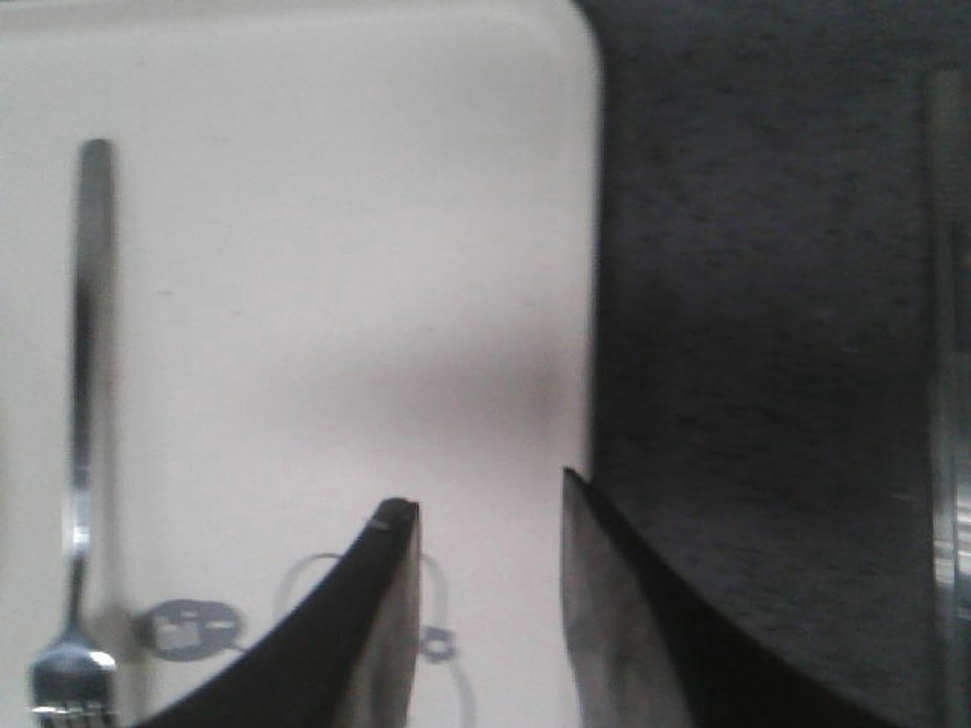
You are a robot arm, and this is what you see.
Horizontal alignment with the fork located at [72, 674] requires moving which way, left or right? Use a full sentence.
Relative to the end effector, the fork located at [72, 674] falls on the left.

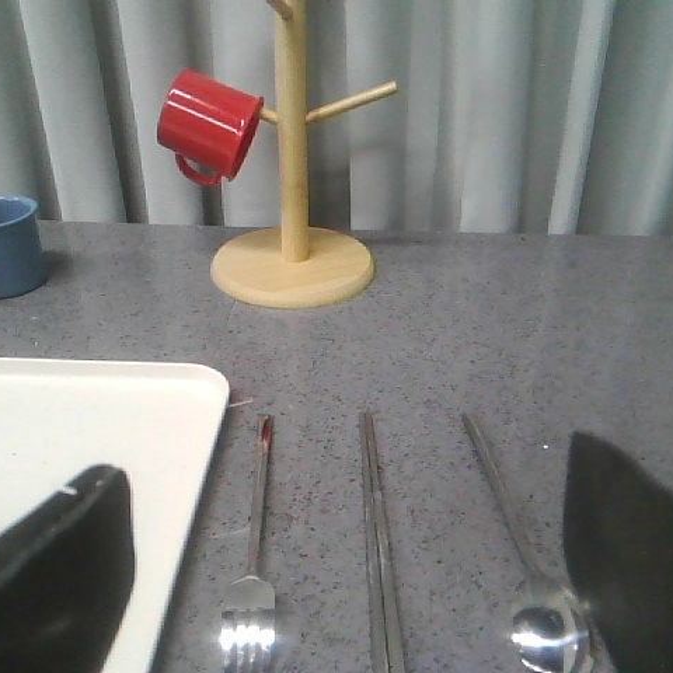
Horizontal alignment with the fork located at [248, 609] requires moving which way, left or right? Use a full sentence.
Relative to the end effector, the fork located at [248, 609] falls on the left.

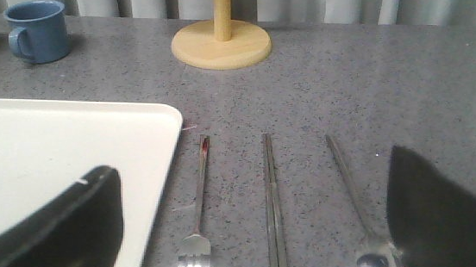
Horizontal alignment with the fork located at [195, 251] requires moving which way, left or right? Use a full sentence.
Relative to the end effector, the fork located at [195, 251] falls on the left.

